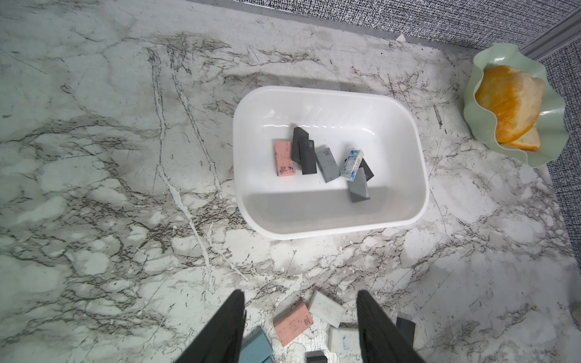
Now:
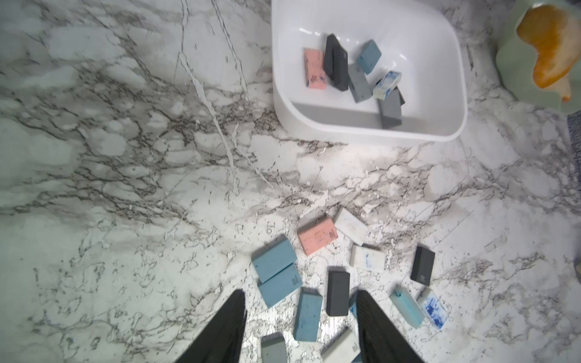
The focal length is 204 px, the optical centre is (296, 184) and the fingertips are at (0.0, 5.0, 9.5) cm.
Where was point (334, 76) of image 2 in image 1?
[302, 164]
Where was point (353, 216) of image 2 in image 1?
[328, 298]
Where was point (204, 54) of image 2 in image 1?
[180, 162]
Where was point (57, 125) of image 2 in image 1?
[47, 254]
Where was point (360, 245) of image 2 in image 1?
[337, 327]
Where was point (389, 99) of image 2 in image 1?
[355, 179]
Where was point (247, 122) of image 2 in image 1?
[221, 219]
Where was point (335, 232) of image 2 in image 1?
[310, 318]
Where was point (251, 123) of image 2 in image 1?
[225, 220]
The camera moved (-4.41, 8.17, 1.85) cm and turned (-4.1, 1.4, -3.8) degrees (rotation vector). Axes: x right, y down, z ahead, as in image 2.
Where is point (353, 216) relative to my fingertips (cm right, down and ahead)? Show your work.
Match in image 1: (328, 298)
Lens distortion: small, but non-square pixels can throw off triangulation
Estimated depth ~ 24.6 cm
Right of the camera ~ 6.8 cm
Down from the camera ~ 3.6 cm
Offset = (right, down, depth) - fingertips = (6.8, 3.6, 24.6) - (0.0, 5.0, 9.5) = (6.8, -1.4, 15.1) cm
Between the fingers? no
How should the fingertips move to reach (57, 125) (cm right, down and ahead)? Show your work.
Match in image 1: (47, 254)
Lens distortion: small, but non-square pixels can throw off triangulation
Estimated depth ~ 17.8 cm
Right of the camera ~ -20.9 cm
Down from the camera ~ -4.8 cm
Offset = (right, down, depth) - fingertips = (-20.9, -4.8, 17.8) - (0.0, 5.0, 9.5) = (-20.9, -9.8, 8.3) cm
Between the fingers? no
